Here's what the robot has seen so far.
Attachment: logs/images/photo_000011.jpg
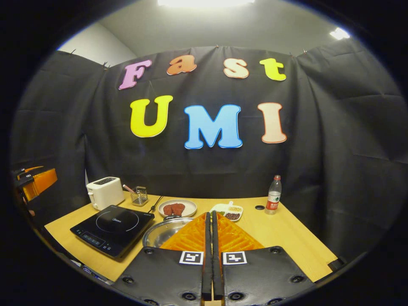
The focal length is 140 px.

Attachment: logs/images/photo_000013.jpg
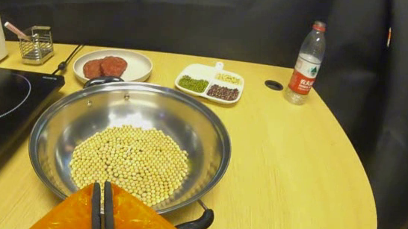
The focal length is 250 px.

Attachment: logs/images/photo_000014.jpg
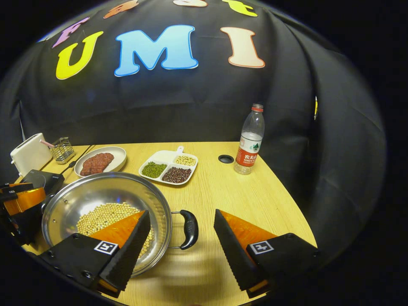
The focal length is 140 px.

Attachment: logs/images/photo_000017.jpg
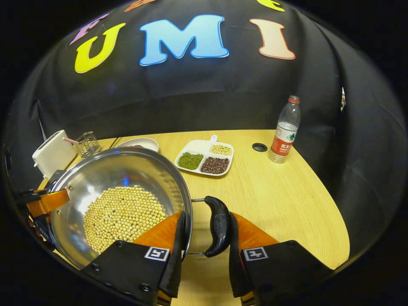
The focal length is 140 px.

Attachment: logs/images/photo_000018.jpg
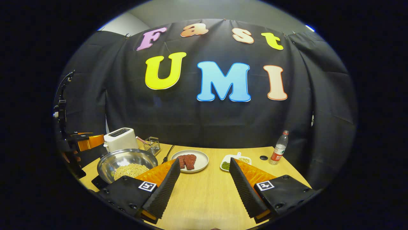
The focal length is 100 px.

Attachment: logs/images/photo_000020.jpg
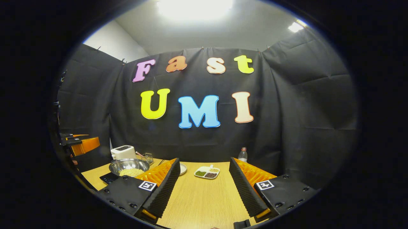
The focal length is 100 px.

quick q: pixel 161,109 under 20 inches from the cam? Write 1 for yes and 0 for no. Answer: 0
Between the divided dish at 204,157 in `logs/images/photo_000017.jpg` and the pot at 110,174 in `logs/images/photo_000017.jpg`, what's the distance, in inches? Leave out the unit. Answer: 10.3
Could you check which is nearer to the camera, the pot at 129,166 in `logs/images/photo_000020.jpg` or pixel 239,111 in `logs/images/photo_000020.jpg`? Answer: pot at 129,166 in `logs/images/photo_000020.jpg`
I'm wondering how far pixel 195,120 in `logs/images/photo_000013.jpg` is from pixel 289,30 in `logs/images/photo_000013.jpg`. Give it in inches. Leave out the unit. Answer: 22.7
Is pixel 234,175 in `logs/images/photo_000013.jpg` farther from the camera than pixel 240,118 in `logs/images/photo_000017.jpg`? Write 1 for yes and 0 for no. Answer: 0
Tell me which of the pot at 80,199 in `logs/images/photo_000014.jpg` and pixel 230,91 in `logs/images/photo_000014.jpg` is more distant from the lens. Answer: pixel 230,91 in `logs/images/photo_000014.jpg`
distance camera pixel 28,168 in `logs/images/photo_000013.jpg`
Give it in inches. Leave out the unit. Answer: 11.0
